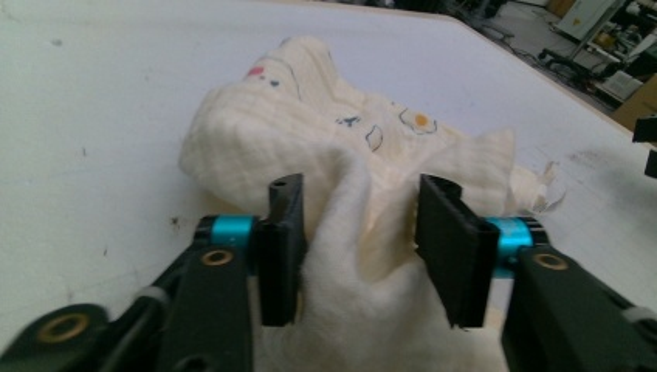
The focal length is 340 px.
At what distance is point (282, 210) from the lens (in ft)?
0.262

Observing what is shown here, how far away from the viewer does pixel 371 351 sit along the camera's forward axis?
0.087 meters

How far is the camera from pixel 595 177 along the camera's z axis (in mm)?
291

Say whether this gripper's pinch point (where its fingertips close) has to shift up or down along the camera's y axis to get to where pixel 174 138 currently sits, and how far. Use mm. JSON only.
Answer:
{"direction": "up", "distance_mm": 32}

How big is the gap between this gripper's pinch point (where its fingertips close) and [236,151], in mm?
46

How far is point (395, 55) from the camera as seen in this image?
35.2 centimetres

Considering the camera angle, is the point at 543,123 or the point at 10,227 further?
the point at 543,123

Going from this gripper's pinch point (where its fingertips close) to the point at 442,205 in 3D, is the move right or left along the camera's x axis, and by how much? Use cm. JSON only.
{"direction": "right", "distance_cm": 1.9}

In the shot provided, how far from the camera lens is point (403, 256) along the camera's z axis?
0.336 feet

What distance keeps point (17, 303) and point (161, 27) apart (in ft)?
0.707

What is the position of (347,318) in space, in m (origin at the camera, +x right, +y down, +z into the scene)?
(0.005, 0.033, 0.083)

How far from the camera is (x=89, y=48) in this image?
20.9 centimetres

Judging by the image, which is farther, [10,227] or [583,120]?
[583,120]

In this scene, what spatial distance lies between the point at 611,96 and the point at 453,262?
3.435 metres

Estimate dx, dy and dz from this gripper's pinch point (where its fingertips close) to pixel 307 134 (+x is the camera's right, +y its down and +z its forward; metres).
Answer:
(-0.020, -0.033, 0.050)

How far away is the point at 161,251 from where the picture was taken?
0.434 ft

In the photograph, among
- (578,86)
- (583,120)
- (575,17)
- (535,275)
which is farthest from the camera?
(575,17)

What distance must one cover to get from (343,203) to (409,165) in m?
0.118

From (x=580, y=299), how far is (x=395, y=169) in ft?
0.458

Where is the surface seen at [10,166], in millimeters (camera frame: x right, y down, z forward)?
(-132, -8, 139)

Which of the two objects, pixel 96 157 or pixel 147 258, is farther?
pixel 96 157

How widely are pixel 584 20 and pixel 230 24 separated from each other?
4.436 metres

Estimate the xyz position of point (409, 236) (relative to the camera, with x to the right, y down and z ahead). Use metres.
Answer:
(0.026, 0.016, 0.108)

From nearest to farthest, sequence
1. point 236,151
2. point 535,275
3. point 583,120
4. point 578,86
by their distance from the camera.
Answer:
point 535,275, point 236,151, point 583,120, point 578,86

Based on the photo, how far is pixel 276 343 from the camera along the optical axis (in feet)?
0.321

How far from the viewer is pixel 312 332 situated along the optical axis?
8.4 centimetres

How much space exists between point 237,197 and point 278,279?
0.171ft
